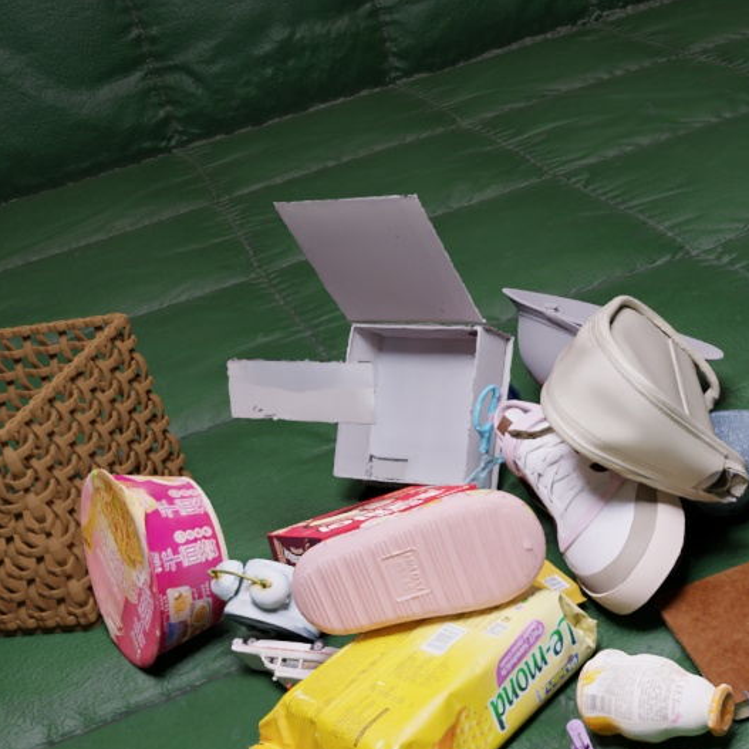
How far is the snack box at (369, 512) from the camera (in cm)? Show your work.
Edges: (272, 555), (475, 486)
Real span across the view ≈ 19.4 cm
Span in the image = √((475 − 272)² + (555 − 486)²) = 214 px
Focal length ≈ 1300 px
Distance from the camera = focal length × real span / span in the image = 1300 × 19.4 / 214 = 117.9 cm
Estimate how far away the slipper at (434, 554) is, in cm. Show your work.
Edges: (292, 598), (545, 535)
Real span across the view ≈ 20.2 cm
Span in the image = √((545 − 292)² + (598 − 535)²) = 261 px
Distance from the camera = focal length × real span / span in the image = 1300 × 20.2 / 261 = 100.6 cm
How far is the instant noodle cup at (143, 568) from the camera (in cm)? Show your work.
Edges: (150, 476), (150, 667)
Real span across the view ≈ 17.0 cm
Span in the image = 667 − 476 = 191 px
Distance from the camera = focal length × real span / span in the image = 1300 × 17.0 / 191 = 115.7 cm
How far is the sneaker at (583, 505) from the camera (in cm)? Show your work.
Edges: (495, 422), (683, 549)
Real span across the view ≈ 19.5 cm
Span in the image = √((683 − 495)² + (549 − 422)²) = 227 px
Distance from the camera = focal length × real span / span in the image = 1300 × 19.5 / 227 = 111.7 cm
